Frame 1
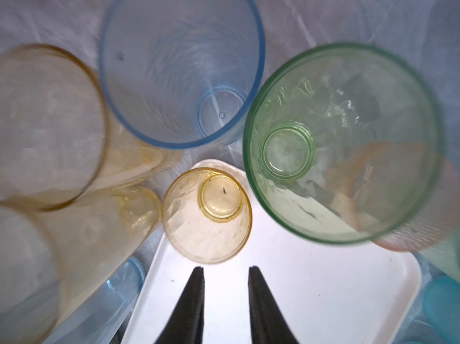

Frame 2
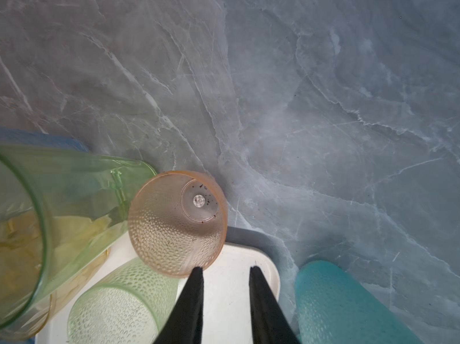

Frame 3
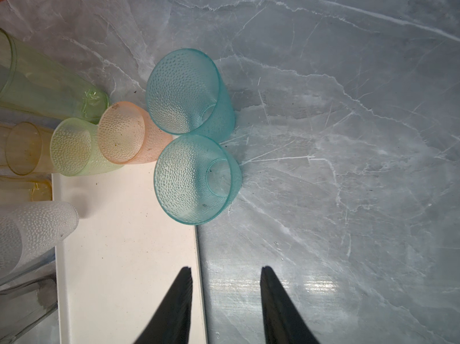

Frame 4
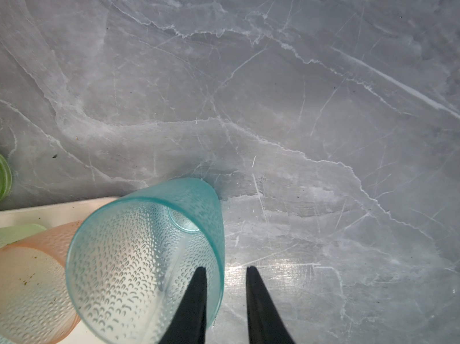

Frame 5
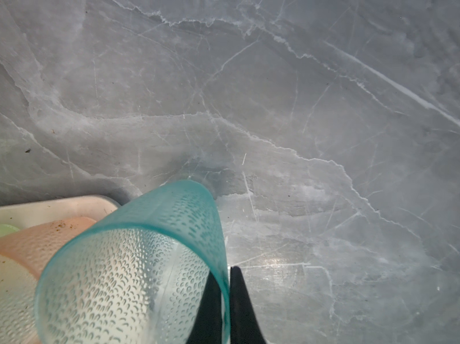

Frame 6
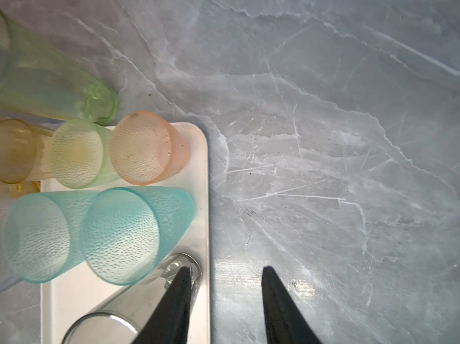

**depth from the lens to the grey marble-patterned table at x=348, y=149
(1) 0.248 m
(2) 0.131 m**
(1)

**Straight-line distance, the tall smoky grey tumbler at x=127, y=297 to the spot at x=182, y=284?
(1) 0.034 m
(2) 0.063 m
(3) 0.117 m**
(3)

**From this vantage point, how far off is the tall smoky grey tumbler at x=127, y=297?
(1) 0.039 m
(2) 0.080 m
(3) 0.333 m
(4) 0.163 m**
(4)

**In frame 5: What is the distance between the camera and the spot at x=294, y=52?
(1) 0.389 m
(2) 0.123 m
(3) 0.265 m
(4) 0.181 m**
(4)

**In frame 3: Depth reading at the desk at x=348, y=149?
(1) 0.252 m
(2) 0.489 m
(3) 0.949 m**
(1)

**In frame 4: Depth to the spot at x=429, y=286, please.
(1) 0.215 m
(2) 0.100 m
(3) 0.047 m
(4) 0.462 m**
(1)

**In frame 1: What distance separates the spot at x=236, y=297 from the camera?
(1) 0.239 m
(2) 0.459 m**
(1)

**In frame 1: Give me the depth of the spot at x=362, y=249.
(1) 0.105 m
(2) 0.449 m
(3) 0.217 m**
(3)

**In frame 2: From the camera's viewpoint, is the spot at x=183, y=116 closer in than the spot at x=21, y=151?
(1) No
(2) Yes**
(1)

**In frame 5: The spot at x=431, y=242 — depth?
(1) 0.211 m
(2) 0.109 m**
(1)

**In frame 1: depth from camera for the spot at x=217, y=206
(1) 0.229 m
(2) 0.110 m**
(1)

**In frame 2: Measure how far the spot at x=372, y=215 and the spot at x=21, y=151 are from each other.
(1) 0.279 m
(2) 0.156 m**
(1)

